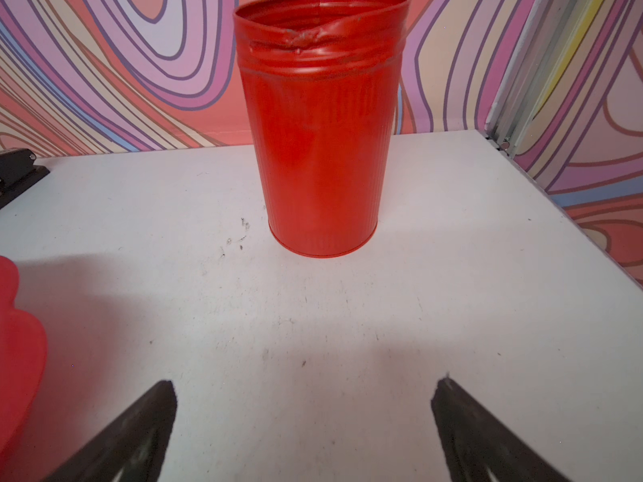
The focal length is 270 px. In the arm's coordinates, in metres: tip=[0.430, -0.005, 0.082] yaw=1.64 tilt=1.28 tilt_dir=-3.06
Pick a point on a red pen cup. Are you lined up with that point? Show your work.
Red pen cup: pixel (322, 145)
Spot straight below the gripper: (309, 446)
Error right in the picture ≈ 0.014 m
Error up in the picture ≈ 0.120 m
Picture right, in the arm's axes = (cos(yaw), sin(yaw)) = (cos(1.64), sin(1.64)) = (-0.069, 0.998)
Picture up, in the arm's axes = (-sin(yaw), cos(yaw)) = (-0.998, -0.069)
Move = error right × picture right + error up × picture up = 0.014 × (-0.069, 0.998) + 0.120 × (-0.998, -0.069) = (-0.121, 0.006) m
Target = tip + move = (0.430, -0.005) + (-0.121, 0.006) = (0.309, 0.001) m
Length of the move = √((-0.121)² + 0.006²) = 0.121 m
Lined up (within 0.02 m)? 0.121 ≥ 0.02, so no
